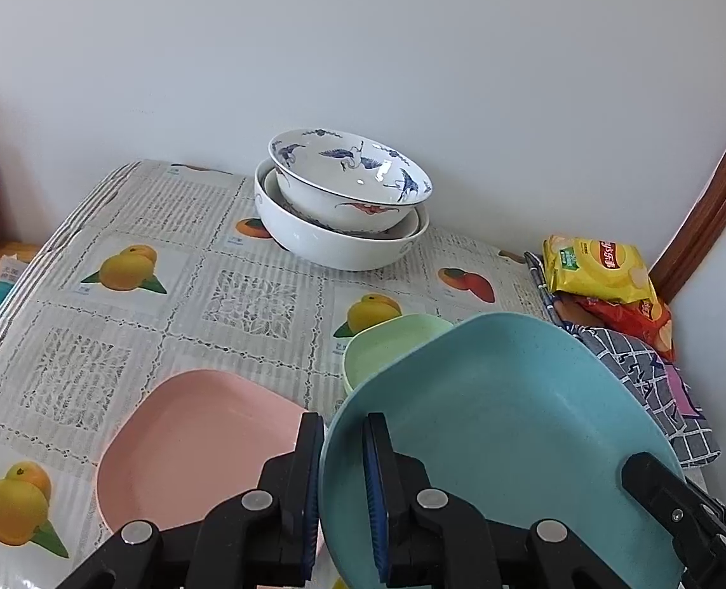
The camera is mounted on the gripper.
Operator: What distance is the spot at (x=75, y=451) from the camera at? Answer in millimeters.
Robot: The spot at (x=75, y=451) has a depth from the camera of 195 mm.
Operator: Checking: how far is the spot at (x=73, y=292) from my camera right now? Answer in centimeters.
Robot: From where the picture was taken, the spot at (x=73, y=292) is about 28.4 cm away.
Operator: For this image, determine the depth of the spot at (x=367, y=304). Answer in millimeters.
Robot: The spot at (x=367, y=304) is at a depth of 378 mm.
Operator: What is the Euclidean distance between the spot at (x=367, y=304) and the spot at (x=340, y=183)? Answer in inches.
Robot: The spot at (x=340, y=183) lies at a distance from the spot at (x=367, y=304) of about 7.2 in.
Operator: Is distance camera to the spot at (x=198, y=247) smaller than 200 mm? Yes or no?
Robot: No
